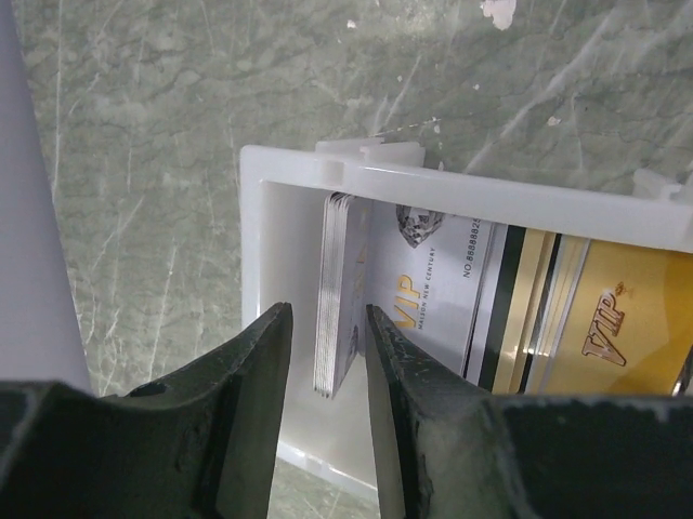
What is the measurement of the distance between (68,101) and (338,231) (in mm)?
250

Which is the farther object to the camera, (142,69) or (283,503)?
(283,503)

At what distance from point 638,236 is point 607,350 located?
9.0 centimetres

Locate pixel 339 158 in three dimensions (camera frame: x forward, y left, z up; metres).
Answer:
(0.123, 0.002, 0.030)

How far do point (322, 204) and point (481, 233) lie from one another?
0.064 metres

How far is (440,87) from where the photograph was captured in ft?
0.584

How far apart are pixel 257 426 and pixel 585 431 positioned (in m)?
0.081

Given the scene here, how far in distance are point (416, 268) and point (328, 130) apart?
81mm

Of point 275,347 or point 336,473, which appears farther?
point 336,473

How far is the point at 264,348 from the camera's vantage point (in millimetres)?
105

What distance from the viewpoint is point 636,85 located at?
148 mm

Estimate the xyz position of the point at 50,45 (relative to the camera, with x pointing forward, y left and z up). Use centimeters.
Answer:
(28.2, 19.9, 14.6)

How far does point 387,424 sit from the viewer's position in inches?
3.45

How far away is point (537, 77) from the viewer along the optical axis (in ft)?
0.528

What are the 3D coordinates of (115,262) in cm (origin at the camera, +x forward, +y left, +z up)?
(31.5, 17.2, 0.0)

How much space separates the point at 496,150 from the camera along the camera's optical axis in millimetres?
175

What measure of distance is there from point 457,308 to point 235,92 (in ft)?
0.524

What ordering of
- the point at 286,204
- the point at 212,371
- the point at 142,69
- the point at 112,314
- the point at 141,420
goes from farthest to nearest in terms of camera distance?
the point at 112,314
the point at 142,69
the point at 286,204
the point at 212,371
the point at 141,420

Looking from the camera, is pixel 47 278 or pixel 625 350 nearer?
pixel 625 350

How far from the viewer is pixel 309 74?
0.667 feet

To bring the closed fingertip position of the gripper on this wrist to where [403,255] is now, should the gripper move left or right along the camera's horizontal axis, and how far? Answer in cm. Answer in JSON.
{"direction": "right", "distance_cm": 2.4}

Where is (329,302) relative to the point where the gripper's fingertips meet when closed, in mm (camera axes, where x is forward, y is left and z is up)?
(18, 7, 3)

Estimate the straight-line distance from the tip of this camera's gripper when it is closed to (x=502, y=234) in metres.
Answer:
0.068

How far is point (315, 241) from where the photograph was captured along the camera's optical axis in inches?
6.27

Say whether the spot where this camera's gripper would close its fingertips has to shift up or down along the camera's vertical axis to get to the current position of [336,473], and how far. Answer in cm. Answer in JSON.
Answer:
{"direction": "down", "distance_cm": 5.9}

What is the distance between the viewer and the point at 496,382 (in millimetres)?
182

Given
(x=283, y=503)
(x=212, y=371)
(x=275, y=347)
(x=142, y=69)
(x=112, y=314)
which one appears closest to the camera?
(x=212, y=371)
